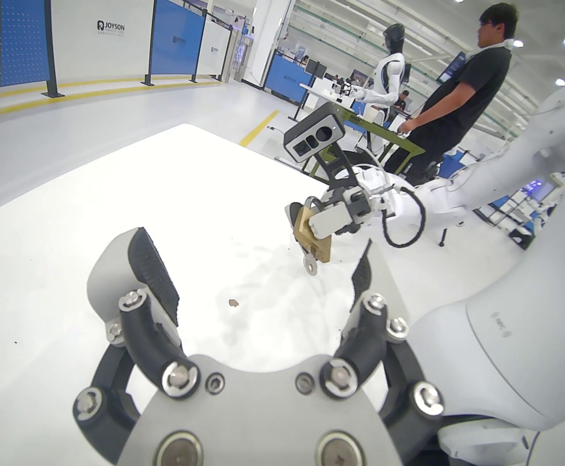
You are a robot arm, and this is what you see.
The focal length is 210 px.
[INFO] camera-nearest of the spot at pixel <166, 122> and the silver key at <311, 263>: the silver key at <311, 263>
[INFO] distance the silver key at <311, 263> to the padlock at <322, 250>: 0.6 inches
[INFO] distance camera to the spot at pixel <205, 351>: 9.2 inches
